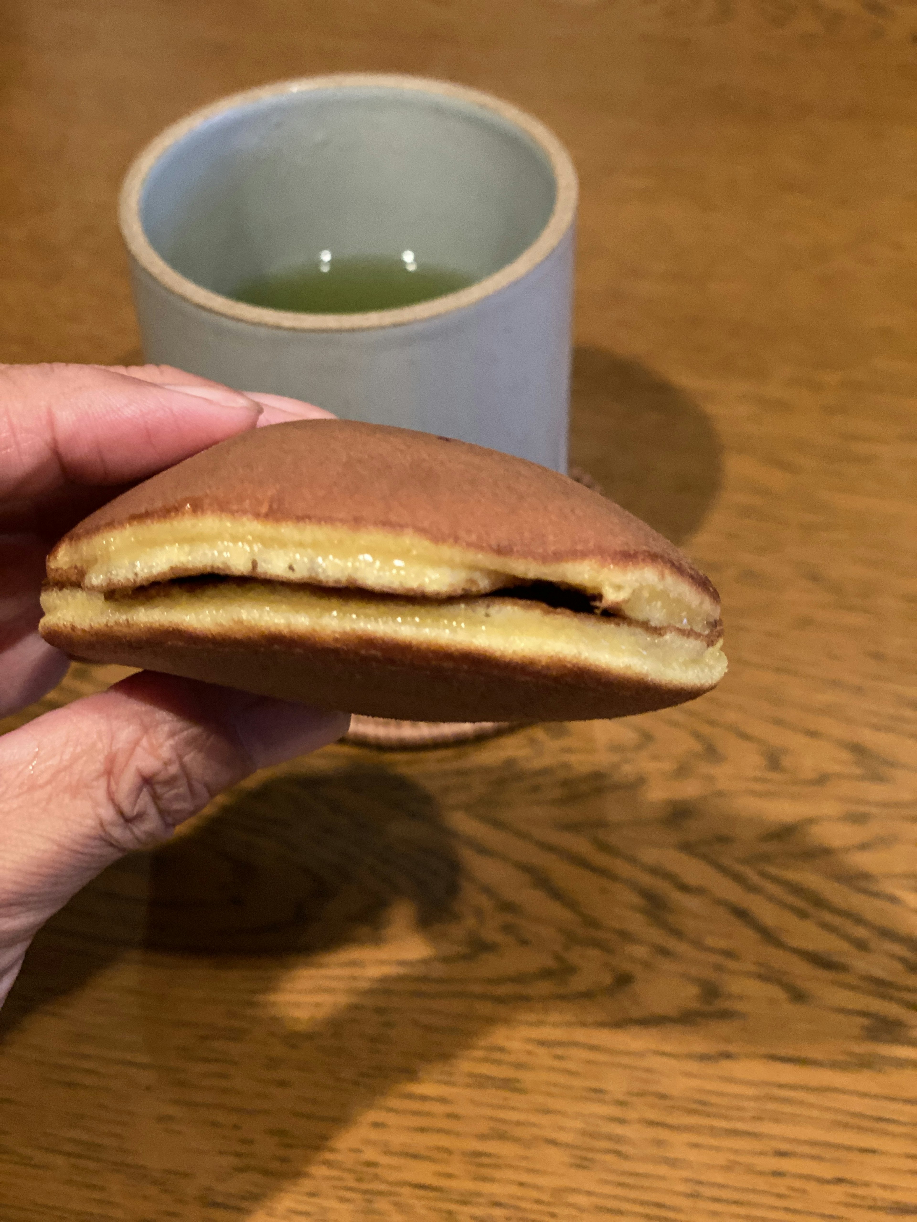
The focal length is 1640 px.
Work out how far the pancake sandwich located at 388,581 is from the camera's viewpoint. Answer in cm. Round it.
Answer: 21 cm.
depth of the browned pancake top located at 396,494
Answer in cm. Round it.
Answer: 22 cm.
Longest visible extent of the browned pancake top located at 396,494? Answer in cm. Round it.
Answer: 8 cm.
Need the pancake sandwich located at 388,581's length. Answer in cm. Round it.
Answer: 9 cm.
